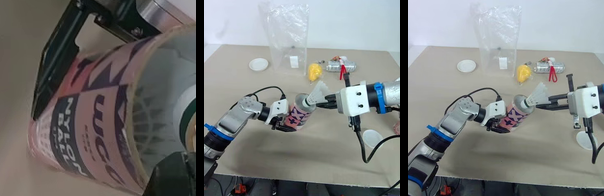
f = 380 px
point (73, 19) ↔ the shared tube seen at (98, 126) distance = 8.4 cm
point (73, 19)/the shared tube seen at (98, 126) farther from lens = point (73, 19)
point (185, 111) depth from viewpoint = 10.9 cm
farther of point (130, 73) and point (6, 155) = point (6, 155)
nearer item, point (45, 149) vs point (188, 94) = point (188, 94)
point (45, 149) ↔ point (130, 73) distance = 11.2 cm
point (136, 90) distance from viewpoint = 12.1 cm
